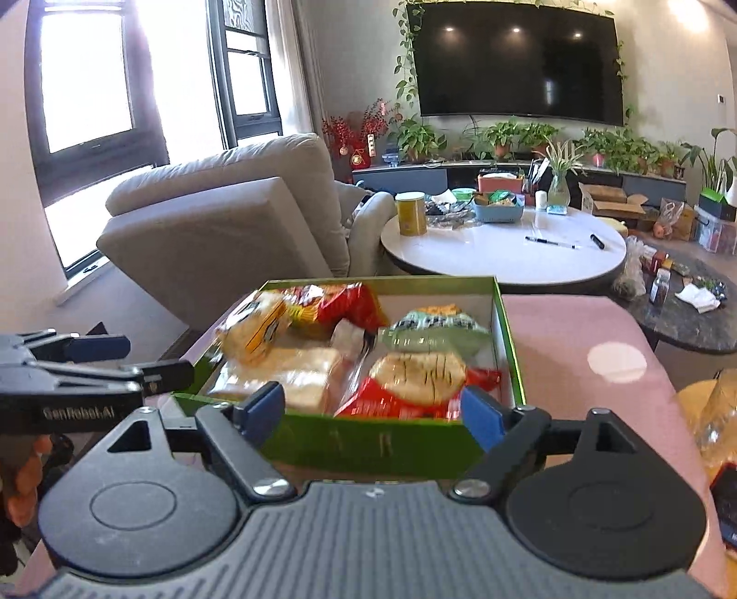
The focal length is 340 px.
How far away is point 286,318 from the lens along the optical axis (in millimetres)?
333

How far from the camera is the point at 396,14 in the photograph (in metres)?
1.74

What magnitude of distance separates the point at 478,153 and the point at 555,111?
0.69 metres

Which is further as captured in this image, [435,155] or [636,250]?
[435,155]

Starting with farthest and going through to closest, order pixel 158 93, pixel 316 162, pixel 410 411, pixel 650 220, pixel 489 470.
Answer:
1. pixel 650 220
2. pixel 158 93
3. pixel 316 162
4. pixel 410 411
5. pixel 489 470

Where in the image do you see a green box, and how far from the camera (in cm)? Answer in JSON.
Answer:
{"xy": [368, 442], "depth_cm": 21.5}

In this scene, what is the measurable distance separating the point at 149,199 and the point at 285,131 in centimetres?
176.4

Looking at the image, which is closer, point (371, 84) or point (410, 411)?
point (410, 411)

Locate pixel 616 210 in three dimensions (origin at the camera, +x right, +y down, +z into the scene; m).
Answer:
(1.509, -0.591, 1.654)

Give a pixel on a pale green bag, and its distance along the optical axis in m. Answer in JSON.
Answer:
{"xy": [437, 331], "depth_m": 0.268}

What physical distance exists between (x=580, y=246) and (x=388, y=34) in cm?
210.6

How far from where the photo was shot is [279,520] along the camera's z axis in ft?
0.15

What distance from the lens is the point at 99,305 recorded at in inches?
34.54

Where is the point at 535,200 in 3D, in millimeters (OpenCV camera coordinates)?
(583, -376, 1075)

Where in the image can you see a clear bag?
[718,414]

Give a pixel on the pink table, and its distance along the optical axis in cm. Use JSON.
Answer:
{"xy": [565, 351], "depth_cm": 32.1}

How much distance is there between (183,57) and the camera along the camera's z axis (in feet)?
3.96

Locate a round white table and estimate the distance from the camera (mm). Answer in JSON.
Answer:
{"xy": [506, 248], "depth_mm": 814}

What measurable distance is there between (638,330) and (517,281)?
0.36 meters

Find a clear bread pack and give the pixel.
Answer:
(285, 374)

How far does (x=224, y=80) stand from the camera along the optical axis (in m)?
1.48

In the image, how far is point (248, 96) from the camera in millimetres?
1795

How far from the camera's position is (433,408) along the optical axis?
0.23m
